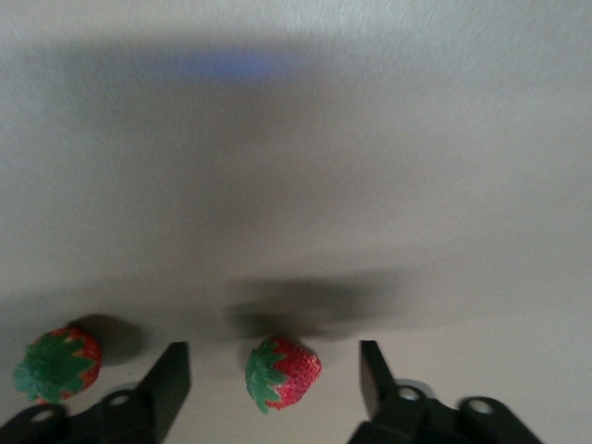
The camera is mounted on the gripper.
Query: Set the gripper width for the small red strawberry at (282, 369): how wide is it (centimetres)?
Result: 3.0 cm.
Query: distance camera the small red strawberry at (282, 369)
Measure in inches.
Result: 6.4 in.
